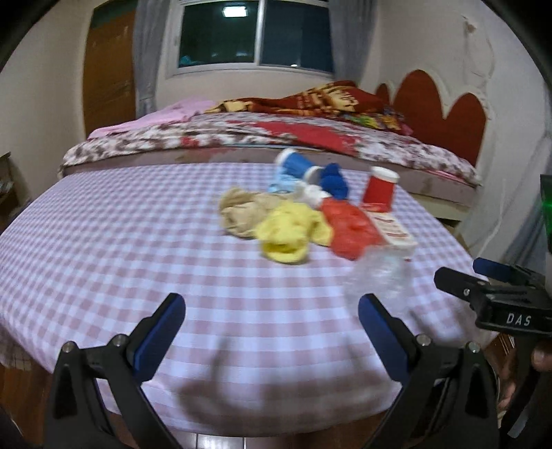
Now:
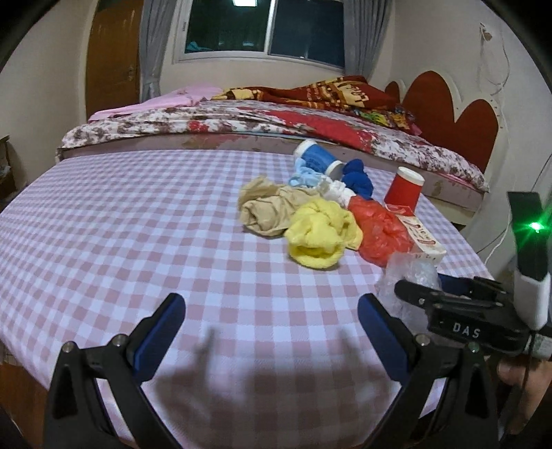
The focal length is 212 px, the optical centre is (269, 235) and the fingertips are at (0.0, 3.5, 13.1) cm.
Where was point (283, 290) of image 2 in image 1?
[258, 283]
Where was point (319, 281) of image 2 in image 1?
[289, 274]
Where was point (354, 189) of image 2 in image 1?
[331, 191]
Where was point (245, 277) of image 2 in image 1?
[225, 272]
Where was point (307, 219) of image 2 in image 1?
[275, 219]
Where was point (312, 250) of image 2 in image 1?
[281, 247]
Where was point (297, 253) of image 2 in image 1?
[269, 250]
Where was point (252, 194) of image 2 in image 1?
[229, 201]
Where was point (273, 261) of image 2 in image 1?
[249, 258]
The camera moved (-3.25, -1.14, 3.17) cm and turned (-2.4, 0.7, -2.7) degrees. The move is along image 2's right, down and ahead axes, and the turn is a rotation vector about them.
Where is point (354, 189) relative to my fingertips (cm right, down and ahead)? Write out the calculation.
In image 1: (331, 191)
Lens distortion: too large to triangulate
Depth ≈ 32.6 cm
Right of the camera ≈ 14.1 cm
Down from the camera ≈ -7.7 cm
Offset = (right, down, depth) - fingertips = (14.1, -7.7, 32.6) - (0.0, 3.5, 13.1) = (14.1, -11.2, 19.5) cm
Between the fingers? no
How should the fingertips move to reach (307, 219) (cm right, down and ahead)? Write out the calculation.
In image 1: (275, 219)
Lens distortion: small
With the camera's turn undone = (275, 219) rotated by (2.4, -0.7, 2.7) degrees = (273, 210)
Shift in x = 273 - 307 = -34 px
Pixels from centre = 273 - 269 = 4 px
Depth = (focal length * move right - pixels from centre * move ahead) / shift = (212 * (-3.25) - 4 * 3.17) / (-34) = (-689 - 12.68) / (-34) = -701.68 / (-34) = 20.6 cm
Right of the camera = (x - centre x) * depth / focal length = (307 - 269) * 20.6 / 212 = 3.7 cm
Down from the camera = (y - centre y) * depth / focal length = (219 - 235) * 20.6 / 212 = -1.6 cm
Offset = (right, down, depth) - fingertips = (3.7, -1.6, 20.6) - (0.0, 3.5, 13.1) = (3.7, -5.1, 7.5) cm
Between the fingers? no
